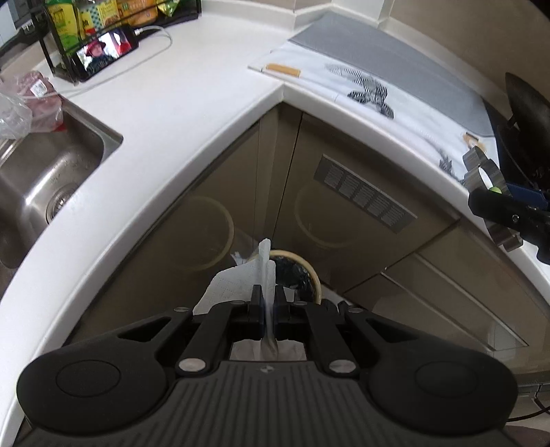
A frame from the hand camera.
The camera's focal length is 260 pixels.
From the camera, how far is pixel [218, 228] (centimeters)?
57.0 cm
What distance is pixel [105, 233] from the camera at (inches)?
10.2 in
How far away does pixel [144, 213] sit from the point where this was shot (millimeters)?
283 mm
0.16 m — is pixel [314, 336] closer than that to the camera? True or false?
true
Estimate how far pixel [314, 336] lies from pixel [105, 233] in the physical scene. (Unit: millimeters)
284 mm
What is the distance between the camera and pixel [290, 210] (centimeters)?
75.9 cm
